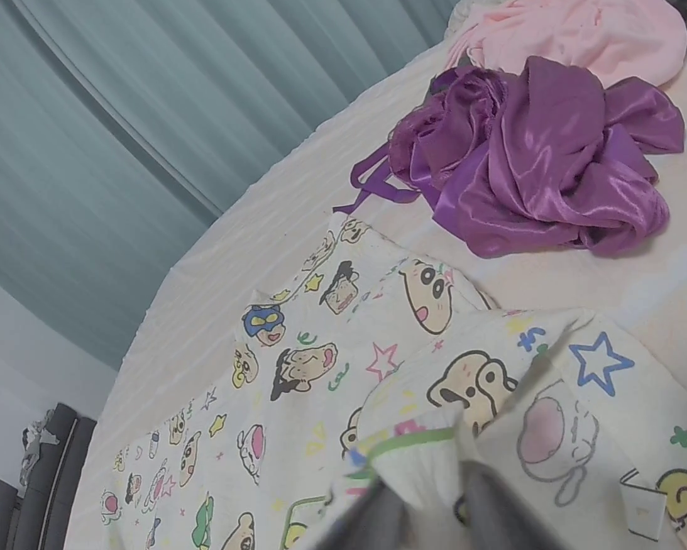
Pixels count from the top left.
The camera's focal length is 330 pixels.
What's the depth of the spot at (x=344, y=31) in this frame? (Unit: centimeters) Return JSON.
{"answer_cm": 118.6}
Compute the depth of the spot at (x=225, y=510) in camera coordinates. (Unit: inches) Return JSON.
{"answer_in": 7.9}
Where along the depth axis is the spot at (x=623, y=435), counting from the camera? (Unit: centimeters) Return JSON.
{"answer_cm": 7.9}
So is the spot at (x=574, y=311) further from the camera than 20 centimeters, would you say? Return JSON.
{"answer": false}
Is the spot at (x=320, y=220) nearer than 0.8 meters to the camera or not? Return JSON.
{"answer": true}
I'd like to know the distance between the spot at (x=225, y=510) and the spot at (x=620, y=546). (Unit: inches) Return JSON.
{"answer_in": 9.4}
